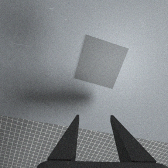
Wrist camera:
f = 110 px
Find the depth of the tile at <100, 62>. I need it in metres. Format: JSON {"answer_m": 0.194}
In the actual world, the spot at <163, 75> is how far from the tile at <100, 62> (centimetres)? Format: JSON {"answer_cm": 12.5}
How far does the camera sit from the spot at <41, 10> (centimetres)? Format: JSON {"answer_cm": 17.0}
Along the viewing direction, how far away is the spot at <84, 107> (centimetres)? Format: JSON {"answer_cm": 22.5}
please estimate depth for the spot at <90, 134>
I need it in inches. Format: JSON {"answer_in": 9.8}
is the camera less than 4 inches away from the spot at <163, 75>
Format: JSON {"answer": false}
